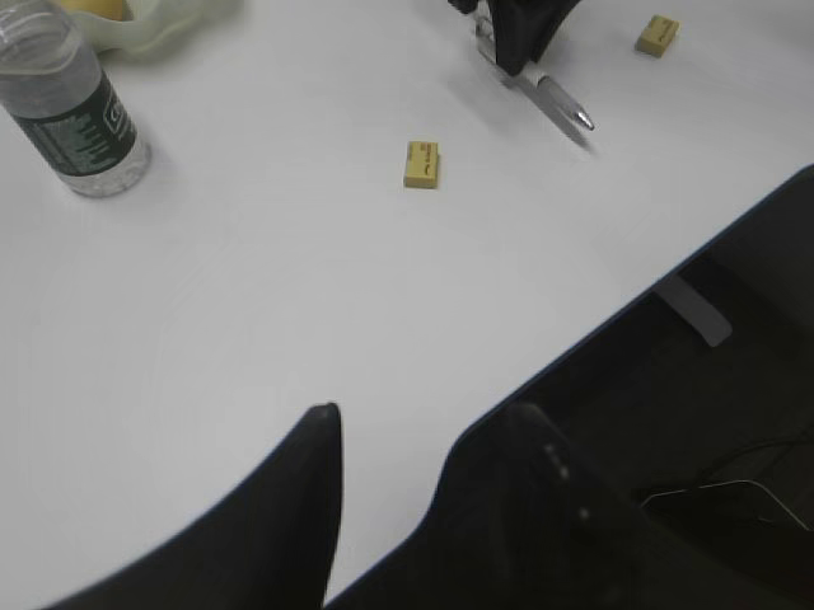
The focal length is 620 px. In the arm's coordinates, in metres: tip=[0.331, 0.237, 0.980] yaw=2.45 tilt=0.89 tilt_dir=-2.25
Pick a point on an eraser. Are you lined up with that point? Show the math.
Eraser: pixel (422, 153)
Spot straight below the gripper: (419, 569)
Offset right in the image ≈ 0.004 m
Offset up in the image ≈ 0.255 m
Image right, in the arm's axes = (cos(yaw), sin(yaw)) = (cos(2.45), sin(2.45)) = (-0.770, 0.638)
Image up, in the arm's axes = (-sin(yaw), cos(yaw)) = (-0.638, -0.770)
Move = offset right · image right + offset up · image up = 0.004 · (-0.770, 0.638) + 0.255 · (-0.638, -0.770) = (-0.166, -0.194) m
Target = tip + move = (0.331, 0.237) + (-0.166, -0.194) = (0.165, 0.043) m
Distance to move = √((-0.166)² + (-0.194)²) = 0.255 m
Lined up (within 0.02 m)? 0.255 ≥ 0.02, so no
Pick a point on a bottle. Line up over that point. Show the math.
Bottle: pixel (57, 94)
Spot straight below the gripper: (419, 569)
Offset right in the image ≈ -0.199 m
Offset up in the image ≈ 0.233 m
Image right, in the arm's axes = (cos(yaw), sin(yaw)) = (cos(2.45), sin(2.45)) = (-0.770, 0.638)
Image up, in the arm's axes = (-sin(yaw), cos(yaw)) = (-0.638, -0.770)
Move = offset right · image right + offset up · image up = -0.199 · (-0.770, 0.638) + 0.233 · (-0.638, -0.770) = (0.005, -0.306) m
Target = tip + move = (0.331, 0.237) + (0.005, -0.306) = (0.336, -0.069) m
Distance to move = √(0.005² + (-0.306)²) = 0.306 m
Lined up already (within 0.02 m)? 0.306 ≥ 0.02, so no
